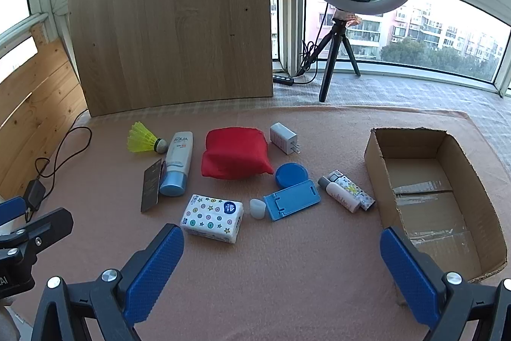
> Quick one: tapping the yellow plastic shuttlecock to move it farther from the small white bottle at (333, 189). right or left side, as seen in the image?
Right.
> To narrow the gap between the small white bottle at (333, 189) and the yellow plastic shuttlecock by nudging only the yellow plastic shuttlecock, which side of the yellow plastic shuttlecock do you touch, right or left, in the camera's view?
Left.
